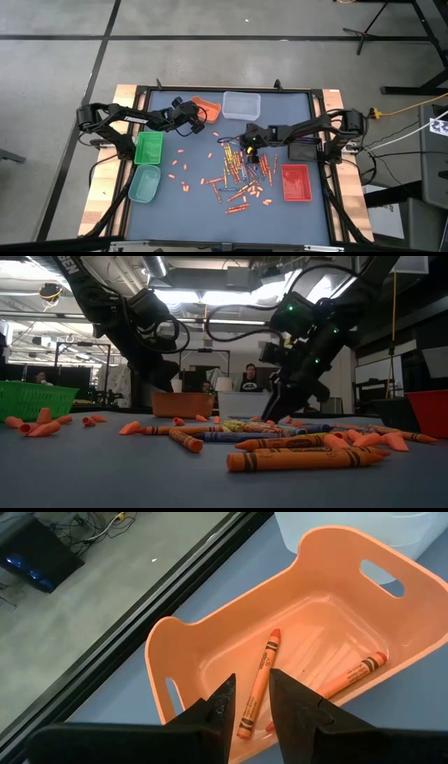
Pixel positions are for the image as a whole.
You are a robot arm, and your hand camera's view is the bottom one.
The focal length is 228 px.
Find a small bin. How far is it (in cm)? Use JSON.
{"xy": [294, 638], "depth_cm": 18.1}
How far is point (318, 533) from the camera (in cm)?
15.2
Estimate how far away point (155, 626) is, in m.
0.154
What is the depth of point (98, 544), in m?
2.252
